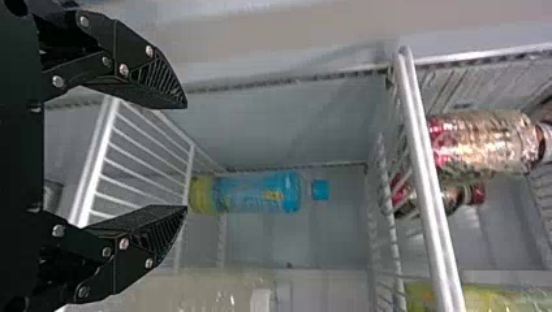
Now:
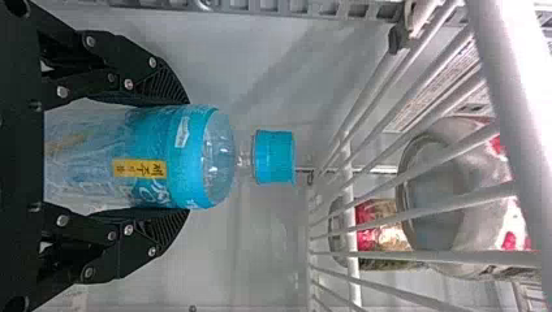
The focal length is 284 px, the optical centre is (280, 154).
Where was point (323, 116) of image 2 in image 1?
[364, 123]
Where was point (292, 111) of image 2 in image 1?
[343, 122]
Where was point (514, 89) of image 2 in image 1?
[404, 109]
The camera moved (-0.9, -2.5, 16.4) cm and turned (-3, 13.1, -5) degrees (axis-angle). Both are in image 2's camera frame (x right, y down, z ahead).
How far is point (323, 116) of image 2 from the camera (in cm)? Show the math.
Match in image 1: (364, 123)
Lens distortion: small
Corrected for the turn = (364, 123) rotated by (3, -13.1, 5) degrees = (300, 114)
Parallax in x = 300 - 323 = -23 px
Pixels from centre = 300 - 280 = 20 px
Depth = (focal length * move right - pixels from centre * move ahead) / parallax = (284 * (-0.9) - 20 * 16.4) / (-23) = (-255.6 - 328) / (-23) = -583.6 / (-23) = 25.4 cm
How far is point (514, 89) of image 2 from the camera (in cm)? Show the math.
Match in image 1: (404, 109)
Lens distortion: small
Corrected for the turn = (404, 109) rotated by (3, -13.1, 5) degrees = (337, 105)
Parallax in x = 337 - 514 = -177 px
Pixels from centre = 337 - 280 = 57 px
Depth = (focal length * move right - pixels from centre * move ahead) / parallax = (284 * (-0.9) - 57 * 16.4) / (-177) = (-255.6 - 934.8) / (-177) = -1190.4 / (-177) = 6.7 cm
